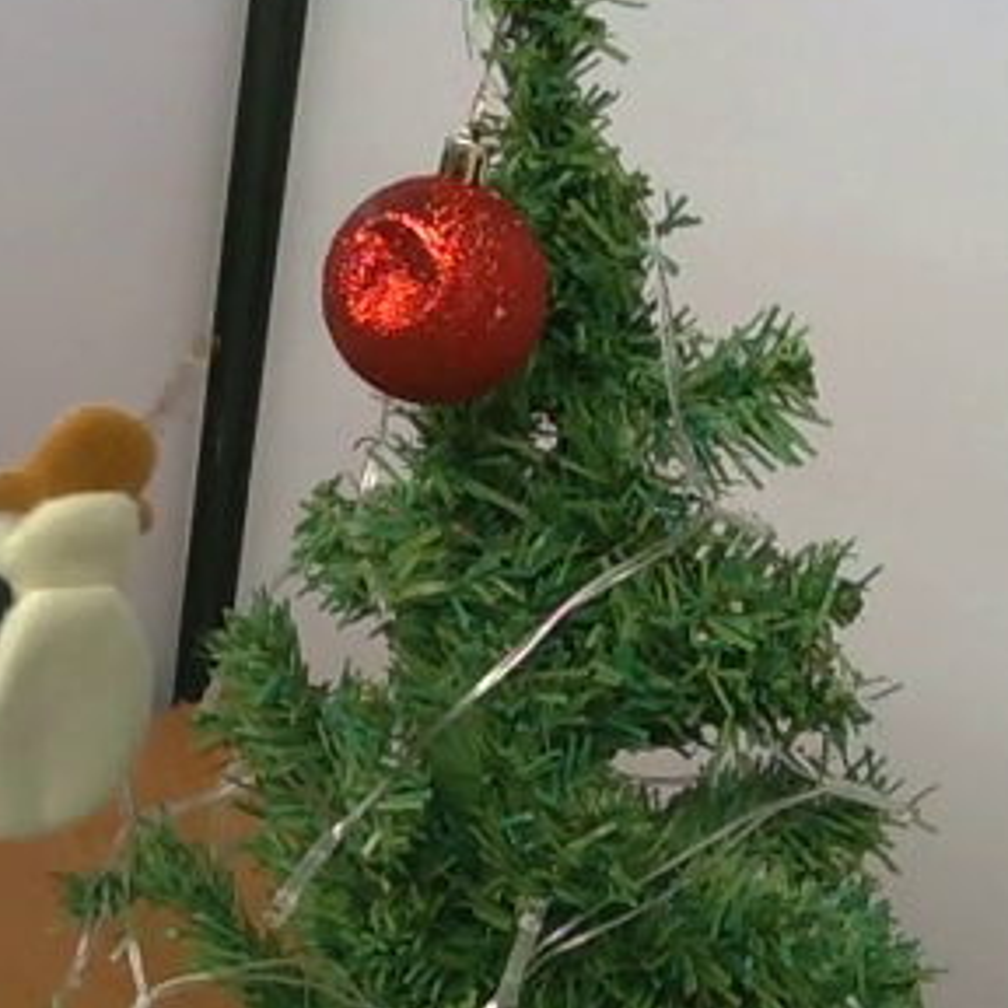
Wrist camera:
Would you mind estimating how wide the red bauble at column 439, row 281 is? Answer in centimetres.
approximately 4.7 centimetres

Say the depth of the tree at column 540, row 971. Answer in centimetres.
approximately 32.7 centimetres

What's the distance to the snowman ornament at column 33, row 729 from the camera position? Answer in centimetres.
approximately 36.7 centimetres

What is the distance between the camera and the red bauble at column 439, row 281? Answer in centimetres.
approximately 27.8 centimetres

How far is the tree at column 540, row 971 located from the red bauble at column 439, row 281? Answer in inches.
approximately 6.5 inches

